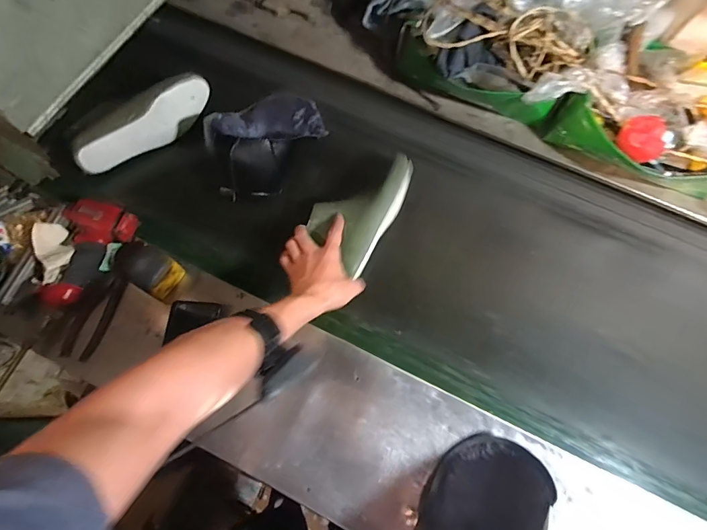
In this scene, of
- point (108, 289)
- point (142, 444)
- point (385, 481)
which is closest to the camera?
point (142, 444)

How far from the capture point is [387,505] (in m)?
0.571

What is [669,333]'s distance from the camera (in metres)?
0.733

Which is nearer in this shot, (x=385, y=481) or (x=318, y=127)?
(x=385, y=481)

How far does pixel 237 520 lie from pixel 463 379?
3.254ft

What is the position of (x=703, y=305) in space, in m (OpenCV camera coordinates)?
(0.642, 0.074, 0.740)

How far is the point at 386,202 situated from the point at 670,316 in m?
0.568

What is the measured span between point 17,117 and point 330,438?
503 millimetres

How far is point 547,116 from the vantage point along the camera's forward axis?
784 millimetres

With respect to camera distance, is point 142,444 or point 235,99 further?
point 235,99

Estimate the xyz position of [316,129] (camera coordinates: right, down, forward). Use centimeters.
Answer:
(-6.6, -24.4, 72.7)

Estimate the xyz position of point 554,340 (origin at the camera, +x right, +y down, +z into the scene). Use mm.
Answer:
(343, 129, 689)

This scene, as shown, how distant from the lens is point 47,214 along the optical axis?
696 mm

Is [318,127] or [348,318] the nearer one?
[348,318]

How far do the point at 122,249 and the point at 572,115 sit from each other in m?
0.798

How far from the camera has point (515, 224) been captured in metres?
0.783

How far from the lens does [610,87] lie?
706mm

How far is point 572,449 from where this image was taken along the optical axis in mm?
629

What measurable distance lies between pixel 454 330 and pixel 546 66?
477mm

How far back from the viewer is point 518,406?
2.070ft

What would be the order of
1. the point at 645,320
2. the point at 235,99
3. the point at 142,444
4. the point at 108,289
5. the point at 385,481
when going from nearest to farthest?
the point at 142,444
the point at 385,481
the point at 108,289
the point at 645,320
the point at 235,99

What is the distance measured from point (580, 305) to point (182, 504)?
1.161 meters

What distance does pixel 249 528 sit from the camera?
122.1cm
